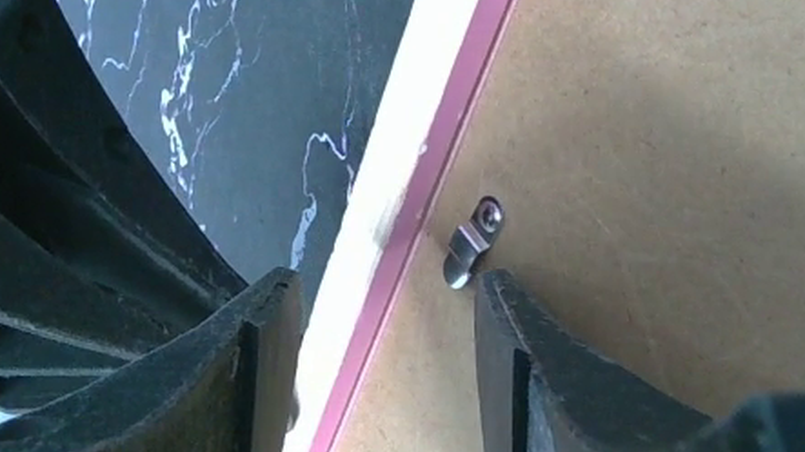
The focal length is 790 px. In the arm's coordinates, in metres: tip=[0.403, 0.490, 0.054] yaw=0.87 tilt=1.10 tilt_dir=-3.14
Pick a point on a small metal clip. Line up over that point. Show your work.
Small metal clip: pixel (473, 238)
Spot straight below the gripper: (457, 270)
Offset right in the picture ≈ 0.005 m
Offset up in the picture ≈ 0.008 m
Picture right, in the arm's axes = (cos(yaw), sin(yaw)) = (cos(0.87), sin(0.87)) = (0.645, 0.764)
Picture up, in the arm's axes = (-sin(yaw), cos(yaw)) = (-0.764, 0.645)
Move = offset right × picture right + offset up × picture up = 0.005 × (0.645, 0.764) + 0.008 × (-0.764, 0.645) = (-0.003, 0.009) m
Goal = tip + move = (0.403, 0.490) + (-0.003, 0.009) = (0.400, 0.499) m
Distance to move = √((-0.003)² + 0.009²) = 0.009 m
Lined up before moving (within 0.02 m)? 0.009 < 0.02, so yes
